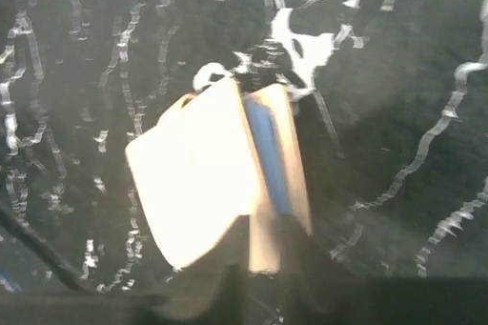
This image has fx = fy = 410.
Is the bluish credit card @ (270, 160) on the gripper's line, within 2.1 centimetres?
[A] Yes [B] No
[A]
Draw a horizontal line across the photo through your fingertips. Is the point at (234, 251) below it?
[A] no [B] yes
[B]
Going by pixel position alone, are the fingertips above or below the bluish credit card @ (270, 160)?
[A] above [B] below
[B]
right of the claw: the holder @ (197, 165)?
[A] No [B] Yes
[A]
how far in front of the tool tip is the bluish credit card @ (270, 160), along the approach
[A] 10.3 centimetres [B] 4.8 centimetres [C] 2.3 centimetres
[C]
